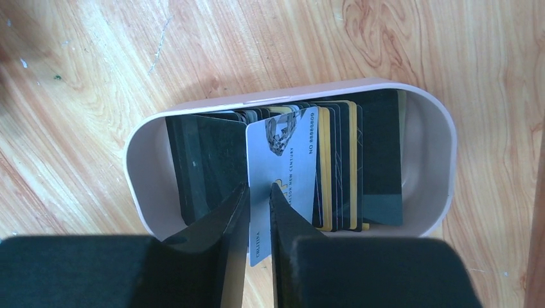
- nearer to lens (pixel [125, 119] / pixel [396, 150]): pixel [396, 150]
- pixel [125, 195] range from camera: 228 mm
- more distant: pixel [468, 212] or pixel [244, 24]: pixel [468, 212]
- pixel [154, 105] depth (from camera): 198 mm
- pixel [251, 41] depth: 176 mm
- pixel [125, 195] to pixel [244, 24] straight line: 166 mm
